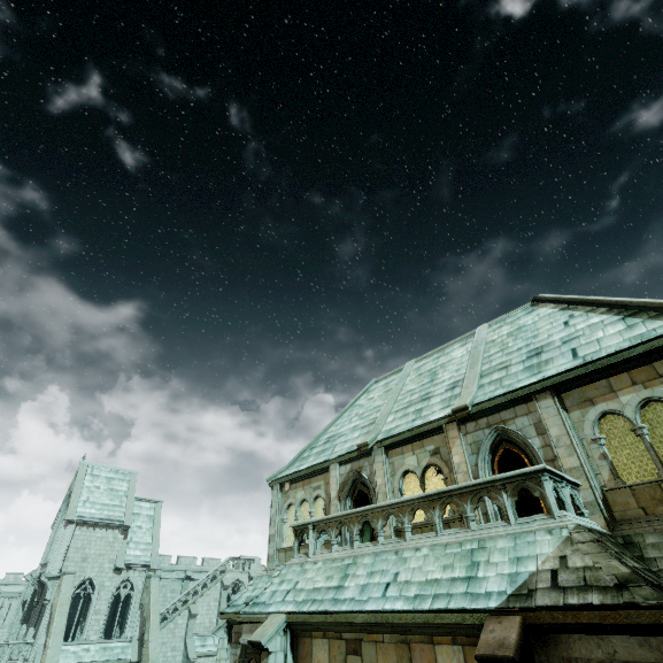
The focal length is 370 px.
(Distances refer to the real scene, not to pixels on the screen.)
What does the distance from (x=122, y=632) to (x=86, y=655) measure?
477cm

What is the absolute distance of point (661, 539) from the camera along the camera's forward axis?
26.2 feet

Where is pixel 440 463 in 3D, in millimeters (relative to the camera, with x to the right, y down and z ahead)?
(3797, 4662, 12839)

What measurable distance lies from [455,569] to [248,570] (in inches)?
1599

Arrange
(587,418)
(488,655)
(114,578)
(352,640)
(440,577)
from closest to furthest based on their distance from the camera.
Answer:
1. (488,655)
2. (440,577)
3. (352,640)
4. (587,418)
5. (114,578)

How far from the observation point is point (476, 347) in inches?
655

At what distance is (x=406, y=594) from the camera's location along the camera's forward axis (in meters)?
8.45

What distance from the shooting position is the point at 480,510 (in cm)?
1114

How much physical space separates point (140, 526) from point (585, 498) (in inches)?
1567

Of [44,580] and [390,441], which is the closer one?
[390,441]

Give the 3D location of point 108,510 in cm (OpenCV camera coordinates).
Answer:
(-2087, 1688, 3364)

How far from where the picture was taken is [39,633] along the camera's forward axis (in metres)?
27.0

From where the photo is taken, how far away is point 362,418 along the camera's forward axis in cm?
1887

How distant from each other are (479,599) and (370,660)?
3410 mm

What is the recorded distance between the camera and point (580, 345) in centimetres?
1184

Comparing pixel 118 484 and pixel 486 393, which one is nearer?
pixel 486 393

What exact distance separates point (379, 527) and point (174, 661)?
1412 inches

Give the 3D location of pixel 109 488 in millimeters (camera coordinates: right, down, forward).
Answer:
(-21819, 15598, 35393)

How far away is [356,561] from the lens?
34.7ft

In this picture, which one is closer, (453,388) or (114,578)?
(453,388)

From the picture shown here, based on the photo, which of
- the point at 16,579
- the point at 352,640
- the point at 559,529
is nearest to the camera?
the point at 559,529

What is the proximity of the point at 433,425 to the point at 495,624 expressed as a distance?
23.3ft

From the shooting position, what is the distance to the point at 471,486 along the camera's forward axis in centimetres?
936
